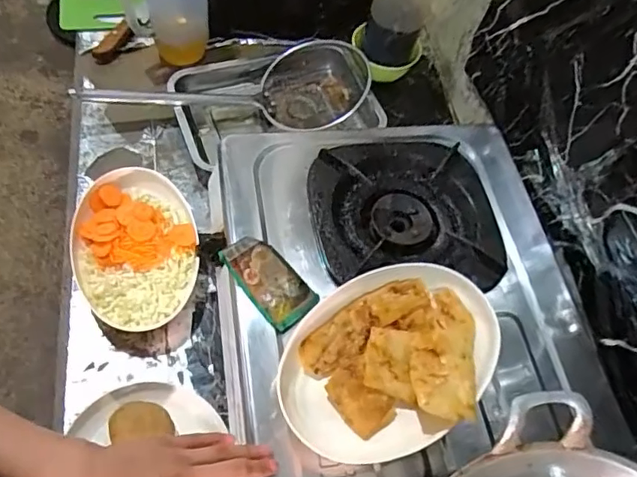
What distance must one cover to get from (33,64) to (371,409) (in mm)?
1987

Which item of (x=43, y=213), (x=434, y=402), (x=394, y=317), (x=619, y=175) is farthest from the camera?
(x=43, y=213)

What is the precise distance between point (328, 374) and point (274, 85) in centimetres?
55.9

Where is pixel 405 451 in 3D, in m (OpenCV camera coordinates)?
(0.073, 0.184, 0.472)

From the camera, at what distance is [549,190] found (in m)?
0.700

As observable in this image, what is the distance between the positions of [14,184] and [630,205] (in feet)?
5.662

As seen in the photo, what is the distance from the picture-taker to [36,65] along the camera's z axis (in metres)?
1.935

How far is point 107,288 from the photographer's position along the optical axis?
0.640 metres

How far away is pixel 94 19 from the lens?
0.930 metres

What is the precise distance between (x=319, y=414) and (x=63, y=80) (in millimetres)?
1929

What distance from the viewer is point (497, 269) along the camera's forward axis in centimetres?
62.6

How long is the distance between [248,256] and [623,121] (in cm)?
41.4

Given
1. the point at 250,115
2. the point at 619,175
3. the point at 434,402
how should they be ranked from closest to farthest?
the point at 434,402 → the point at 619,175 → the point at 250,115

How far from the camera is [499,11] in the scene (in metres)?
0.785

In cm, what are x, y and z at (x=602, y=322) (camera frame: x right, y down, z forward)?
(31.0, 9.4, 63.8)

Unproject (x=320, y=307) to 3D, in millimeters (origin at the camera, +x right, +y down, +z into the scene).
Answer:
(0, 68, 530)

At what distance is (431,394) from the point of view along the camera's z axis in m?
0.489

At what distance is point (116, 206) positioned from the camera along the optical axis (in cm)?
70.6

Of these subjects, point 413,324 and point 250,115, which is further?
point 250,115

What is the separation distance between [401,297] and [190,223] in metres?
0.293

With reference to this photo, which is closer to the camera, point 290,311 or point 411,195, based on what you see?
point 290,311

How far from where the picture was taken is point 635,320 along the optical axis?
0.600 m
